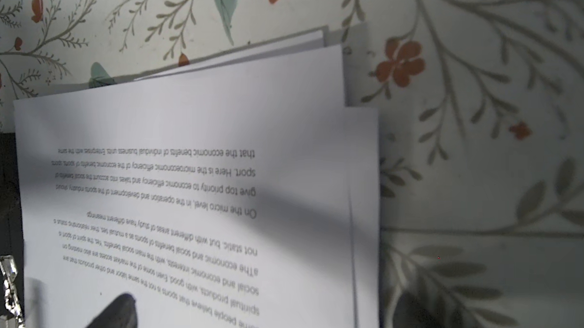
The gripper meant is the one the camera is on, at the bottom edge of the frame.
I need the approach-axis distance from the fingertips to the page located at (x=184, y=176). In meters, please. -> Around 0.054 m
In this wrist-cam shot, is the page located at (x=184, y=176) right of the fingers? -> No
